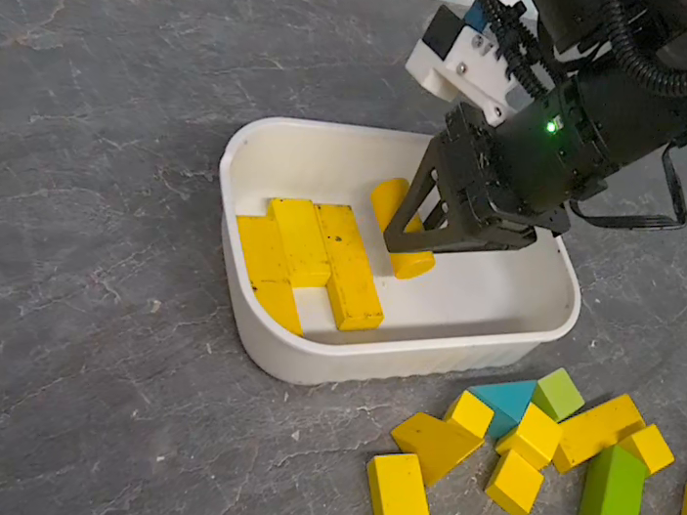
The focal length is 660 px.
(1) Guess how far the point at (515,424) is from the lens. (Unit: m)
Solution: 0.42 metres
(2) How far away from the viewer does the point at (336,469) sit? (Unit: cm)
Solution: 39 centimetres
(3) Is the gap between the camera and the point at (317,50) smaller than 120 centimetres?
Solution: yes
